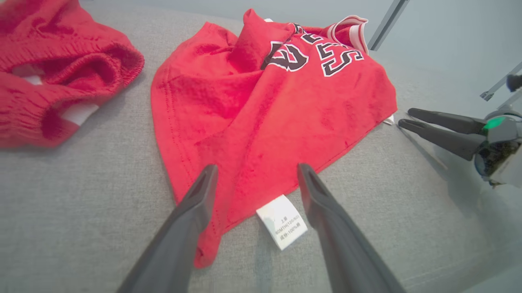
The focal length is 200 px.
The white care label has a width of one inch.
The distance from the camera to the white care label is six inches.
